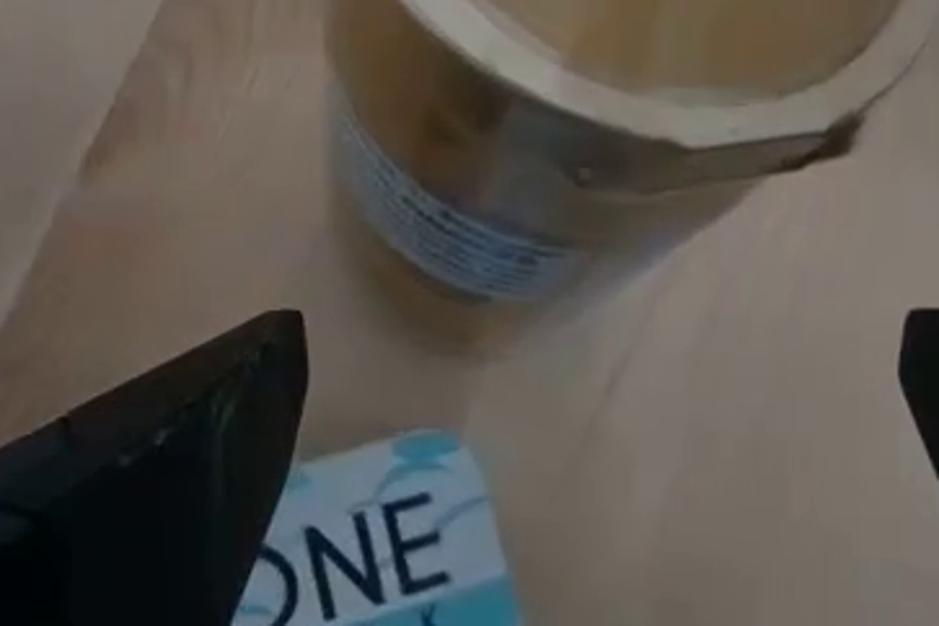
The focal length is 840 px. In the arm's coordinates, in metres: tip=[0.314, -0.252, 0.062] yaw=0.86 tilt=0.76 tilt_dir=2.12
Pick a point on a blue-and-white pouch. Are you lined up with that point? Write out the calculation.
Blue-and-white pouch: pixel (386, 560)
Where the gripper would land, going straight down: (495, 413)
Error right in the image: about -0.022 m
Error up in the image: about -0.027 m
Image right, in the arm's axes = (cos(yaw), sin(yaw)) = (cos(0.86), sin(0.86)) = (0.652, 0.758)
Image up, in the arm's axes = (-sin(yaw), cos(yaw)) = (-0.758, 0.652)
Move = error right * image right + error up * image up = -0.022 * (0.652, 0.758) + (-0.027) * (-0.758, 0.652) = (0.006, -0.034) m
New position = tip + move = (0.314, -0.252) + (0.006, -0.034) = (0.320, -0.286) m
Length of the move = sqrt(0.006^2 + (-0.034)^2) = 0.035 m
Lined up (within 0.02 m)? 0.035 >= 0.02, so no
